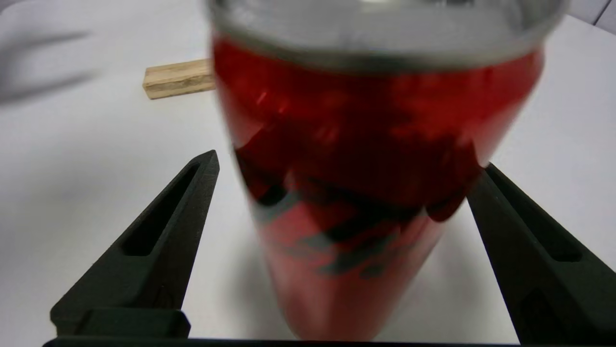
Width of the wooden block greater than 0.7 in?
yes
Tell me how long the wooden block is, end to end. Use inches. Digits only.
2.5
